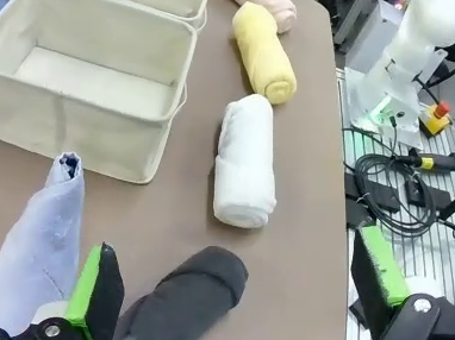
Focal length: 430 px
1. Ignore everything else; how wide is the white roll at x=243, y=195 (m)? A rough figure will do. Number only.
0.08
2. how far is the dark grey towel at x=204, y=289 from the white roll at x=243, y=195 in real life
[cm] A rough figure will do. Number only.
15
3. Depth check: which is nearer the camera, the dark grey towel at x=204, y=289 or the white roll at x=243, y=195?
dark grey towel
